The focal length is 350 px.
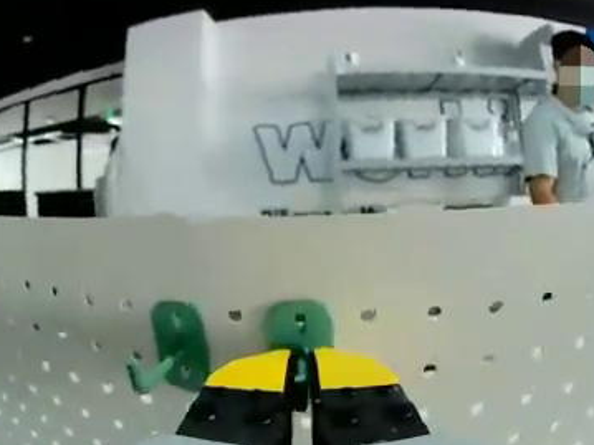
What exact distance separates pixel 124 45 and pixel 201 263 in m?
3.494

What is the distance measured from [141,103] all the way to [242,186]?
3.419 ft

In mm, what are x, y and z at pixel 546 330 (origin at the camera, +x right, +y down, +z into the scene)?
(107, 50, 119)

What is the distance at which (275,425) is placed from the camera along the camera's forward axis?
6.8 centimetres

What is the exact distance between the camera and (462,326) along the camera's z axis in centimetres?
12.3

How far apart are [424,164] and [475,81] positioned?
2.642 feet

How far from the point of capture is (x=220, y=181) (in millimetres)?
2671

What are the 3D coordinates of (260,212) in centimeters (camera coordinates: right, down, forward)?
(-27.6, -7.3, 265.8)

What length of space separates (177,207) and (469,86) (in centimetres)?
229.7

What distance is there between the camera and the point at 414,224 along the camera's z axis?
0.122 meters

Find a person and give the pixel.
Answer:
[578, 133]

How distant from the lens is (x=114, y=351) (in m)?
0.147

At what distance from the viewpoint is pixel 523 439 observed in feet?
0.411

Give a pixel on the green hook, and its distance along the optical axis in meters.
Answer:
(298, 326), 0.129 meters

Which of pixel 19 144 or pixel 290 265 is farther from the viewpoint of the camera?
pixel 19 144

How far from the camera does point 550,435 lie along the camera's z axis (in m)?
0.123

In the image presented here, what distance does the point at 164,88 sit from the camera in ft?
7.879

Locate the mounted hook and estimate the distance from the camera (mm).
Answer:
[174, 339], 139 mm

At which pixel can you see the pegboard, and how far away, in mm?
[510,306], 120 mm

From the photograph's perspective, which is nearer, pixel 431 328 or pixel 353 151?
pixel 431 328

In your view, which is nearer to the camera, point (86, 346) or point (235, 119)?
point (86, 346)
